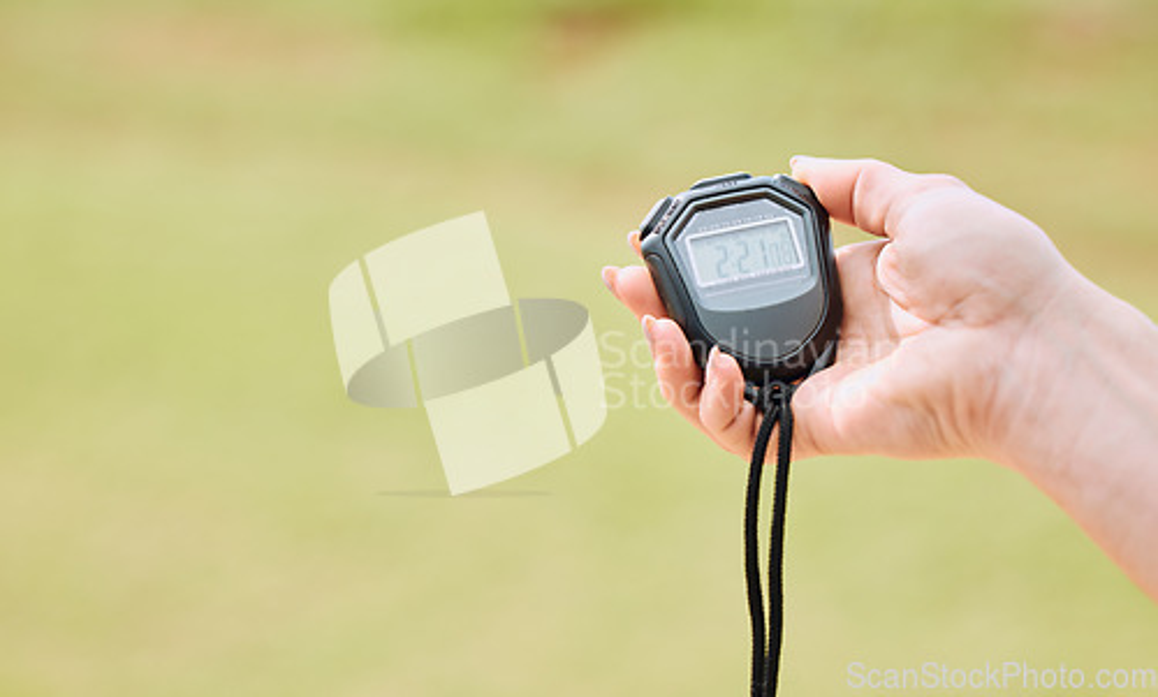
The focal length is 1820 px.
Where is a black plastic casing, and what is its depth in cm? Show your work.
Pixel: (749, 306)
Endpoints: (682, 193), (818, 367)
Size in the image = √((818 - 682)² + (367 - 193)²) = 221 px
True size ≈ 7.5 cm
Distance from the camera = focal length × true size / size in the image = 1820 × 7.5 / 221 = 61.8 cm
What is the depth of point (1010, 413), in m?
0.58
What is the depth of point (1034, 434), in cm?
58.2
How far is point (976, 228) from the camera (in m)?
0.58
